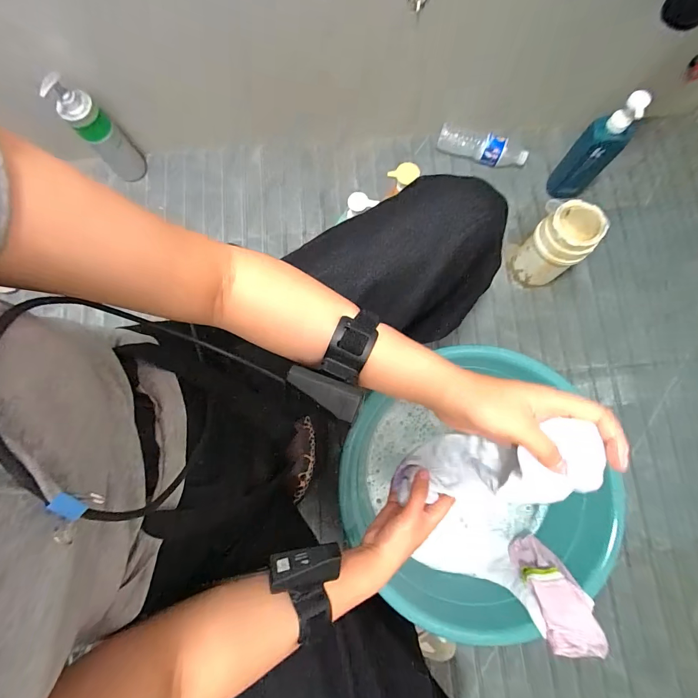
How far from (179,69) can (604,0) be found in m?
0.681

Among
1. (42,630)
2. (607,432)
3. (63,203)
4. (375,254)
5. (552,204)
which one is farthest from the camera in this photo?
(552,204)

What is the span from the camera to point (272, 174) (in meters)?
0.900

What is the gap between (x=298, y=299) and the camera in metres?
0.298

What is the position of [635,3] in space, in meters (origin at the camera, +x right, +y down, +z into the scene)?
(0.417, -0.503, 0.520)

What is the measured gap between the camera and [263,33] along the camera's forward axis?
0.559 m

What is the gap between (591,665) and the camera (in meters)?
0.726

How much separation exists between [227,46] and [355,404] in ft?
2.160

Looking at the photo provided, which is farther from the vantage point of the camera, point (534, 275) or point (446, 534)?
point (534, 275)

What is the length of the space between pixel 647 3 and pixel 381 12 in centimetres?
39.0

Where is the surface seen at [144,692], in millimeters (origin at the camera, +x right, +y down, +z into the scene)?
(-143, 240, 249)

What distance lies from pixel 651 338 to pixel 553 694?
782 mm

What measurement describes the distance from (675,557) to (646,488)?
14.0 centimetres

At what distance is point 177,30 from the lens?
1.869 feet

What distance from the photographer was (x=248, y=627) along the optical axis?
317 mm

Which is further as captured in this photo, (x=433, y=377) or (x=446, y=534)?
(x=446, y=534)

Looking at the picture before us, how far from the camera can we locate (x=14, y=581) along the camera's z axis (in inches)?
6.22

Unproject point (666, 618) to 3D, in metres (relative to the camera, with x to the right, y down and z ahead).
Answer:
(0.641, 0.545, 0.721)

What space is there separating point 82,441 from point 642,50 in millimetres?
952

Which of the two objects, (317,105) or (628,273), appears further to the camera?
(628,273)

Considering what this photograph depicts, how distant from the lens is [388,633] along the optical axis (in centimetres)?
44.3

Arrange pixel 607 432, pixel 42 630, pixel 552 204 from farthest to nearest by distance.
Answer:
pixel 552 204 > pixel 607 432 > pixel 42 630

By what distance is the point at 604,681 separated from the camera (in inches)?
27.73
